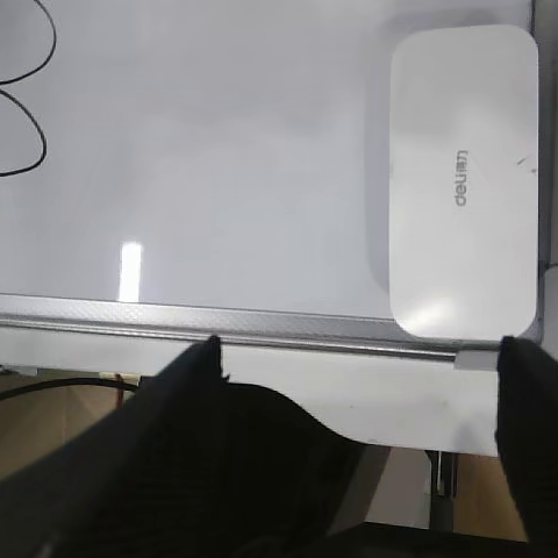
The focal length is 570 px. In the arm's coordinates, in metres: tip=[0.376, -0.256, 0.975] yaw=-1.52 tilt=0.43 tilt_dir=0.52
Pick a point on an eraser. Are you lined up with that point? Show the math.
Eraser: at (464, 180)
Going straight down, the gripper lands at: (409, 303)
Error right in the image ≈ 0.023 m
Error up in the image ≈ 0.052 m
Image right, in the arm's axes = (cos(yaw), sin(yaw)) = (cos(-1.52), sin(-1.52)) = (0.051, -0.999)
Image up, in the arm's axes = (-sin(yaw), cos(yaw)) = (0.999, 0.051)
Move = error right × image right + error up × image up = 0.023 × (0.051, -0.999) + 0.052 × (0.999, 0.051) = (0.053, -0.020) m
Goal = tip + move = (0.376, -0.256) + (0.053, -0.020) = (0.429, -0.276) m
Length of the move = √(0.053² + (-0.020)²) = 0.057 m
Lined up (within 0.02 m)? 0.057 ≥ 0.02, so no
